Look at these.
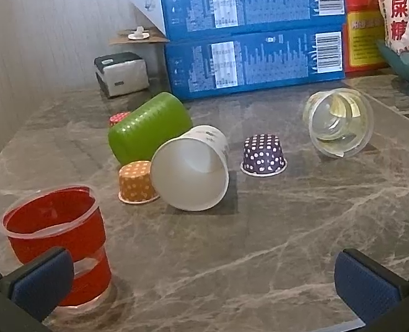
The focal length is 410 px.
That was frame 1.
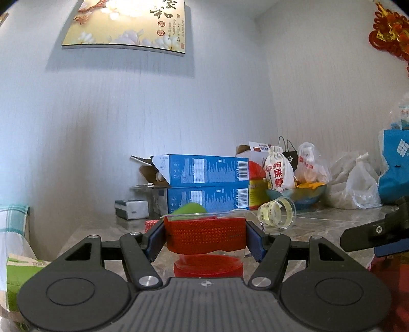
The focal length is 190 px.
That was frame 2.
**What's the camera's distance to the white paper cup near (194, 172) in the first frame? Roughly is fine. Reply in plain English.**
About 15 inches from the camera.

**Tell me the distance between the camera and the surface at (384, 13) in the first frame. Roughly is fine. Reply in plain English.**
About 23 inches.

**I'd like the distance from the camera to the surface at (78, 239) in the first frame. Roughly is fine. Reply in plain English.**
It's 10 inches away.

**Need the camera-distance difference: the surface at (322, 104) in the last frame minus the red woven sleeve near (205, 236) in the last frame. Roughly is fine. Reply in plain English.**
That's about 31 inches.

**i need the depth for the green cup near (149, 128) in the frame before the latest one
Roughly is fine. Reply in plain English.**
Depth: 18 inches.

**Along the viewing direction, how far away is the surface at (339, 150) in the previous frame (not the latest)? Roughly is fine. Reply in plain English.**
The camera is 17 inches from the surface at (339, 150) in the previous frame (not the latest).

